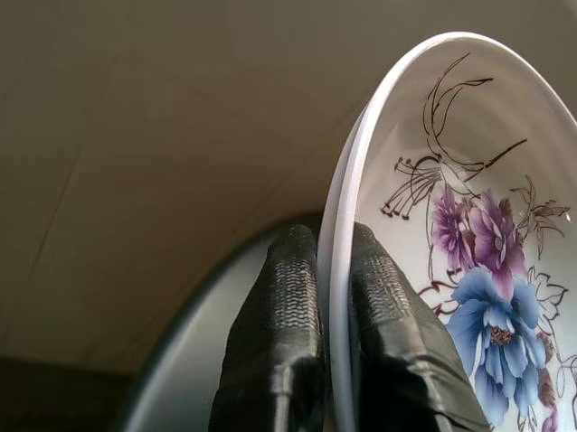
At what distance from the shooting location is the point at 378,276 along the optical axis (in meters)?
0.068

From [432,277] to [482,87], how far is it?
79 millimetres

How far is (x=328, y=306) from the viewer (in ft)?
0.235

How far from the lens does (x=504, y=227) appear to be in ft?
0.559

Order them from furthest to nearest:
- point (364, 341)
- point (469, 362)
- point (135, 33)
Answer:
1. point (135, 33)
2. point (469, 362)
3. point (364, 341)

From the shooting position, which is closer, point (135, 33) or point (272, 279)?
point (272, 279)

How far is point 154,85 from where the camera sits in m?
0.309

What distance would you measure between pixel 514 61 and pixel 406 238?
0.079m

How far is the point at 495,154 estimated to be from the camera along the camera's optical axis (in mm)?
168

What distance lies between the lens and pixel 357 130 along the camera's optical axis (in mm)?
90

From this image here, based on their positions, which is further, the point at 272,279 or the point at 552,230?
the point at 552,230

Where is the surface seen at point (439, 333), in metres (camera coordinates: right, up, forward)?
(0.025, -0.020, 0.061)

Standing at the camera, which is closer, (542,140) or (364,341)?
(364,341)

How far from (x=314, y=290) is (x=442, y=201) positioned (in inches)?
4.23

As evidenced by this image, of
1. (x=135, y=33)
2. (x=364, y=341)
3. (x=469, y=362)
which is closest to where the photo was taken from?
(x=364, y=341)

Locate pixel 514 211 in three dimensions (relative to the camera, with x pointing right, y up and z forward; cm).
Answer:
(10.9, 0.2, 17.5)

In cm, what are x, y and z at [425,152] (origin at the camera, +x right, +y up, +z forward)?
(5.6, 2.6, 14.9)

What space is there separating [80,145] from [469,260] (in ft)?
1.150

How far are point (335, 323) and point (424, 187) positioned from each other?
0.319ft

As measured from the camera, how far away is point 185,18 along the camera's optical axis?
0.270 metres

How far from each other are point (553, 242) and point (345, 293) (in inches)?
6.20

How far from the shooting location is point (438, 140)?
15.2 centimetres

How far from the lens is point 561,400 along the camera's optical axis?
0.502 ft
